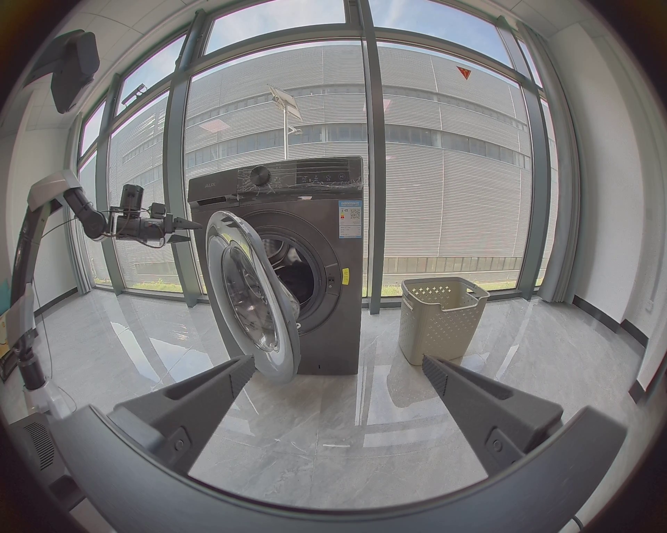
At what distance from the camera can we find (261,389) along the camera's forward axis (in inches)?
24.94

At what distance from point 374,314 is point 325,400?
0.682 m

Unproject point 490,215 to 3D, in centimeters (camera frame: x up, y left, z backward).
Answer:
(37.9, -117.0, -105.9)

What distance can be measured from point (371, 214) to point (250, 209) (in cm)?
72.2

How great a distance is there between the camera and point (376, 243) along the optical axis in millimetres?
1043

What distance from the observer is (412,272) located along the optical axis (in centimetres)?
121.2

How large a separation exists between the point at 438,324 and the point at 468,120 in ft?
4.489

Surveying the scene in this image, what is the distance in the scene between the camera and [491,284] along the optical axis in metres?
1.236

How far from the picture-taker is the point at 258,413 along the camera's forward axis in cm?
52.9

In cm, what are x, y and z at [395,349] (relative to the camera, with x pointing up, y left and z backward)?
(-43.2, -31.4, -85.3)

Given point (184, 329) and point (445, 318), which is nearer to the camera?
point (445, 318)

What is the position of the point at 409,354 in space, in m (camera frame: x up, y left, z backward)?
(-0.407, -0.346, -0.745)

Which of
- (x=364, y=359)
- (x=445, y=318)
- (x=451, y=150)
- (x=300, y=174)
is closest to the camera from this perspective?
(x=300, y=174)

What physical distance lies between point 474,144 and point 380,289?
122.5 cm

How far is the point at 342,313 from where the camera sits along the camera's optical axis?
0.603 metres

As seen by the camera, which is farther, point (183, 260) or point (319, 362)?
point (183, 260)

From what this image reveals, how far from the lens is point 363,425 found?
1.619ft

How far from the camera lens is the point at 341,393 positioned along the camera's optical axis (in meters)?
0.630

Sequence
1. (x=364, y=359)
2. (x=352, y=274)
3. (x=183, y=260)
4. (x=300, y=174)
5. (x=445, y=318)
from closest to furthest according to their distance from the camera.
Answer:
(x=300, y=174) < (x=352, y=274) < (x=445, y=318) < (x=364, y=359) < (x=183, y=260)

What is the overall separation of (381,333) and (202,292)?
148.9cm

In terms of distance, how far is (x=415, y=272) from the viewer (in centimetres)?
121.2

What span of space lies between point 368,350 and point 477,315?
546 millimetres
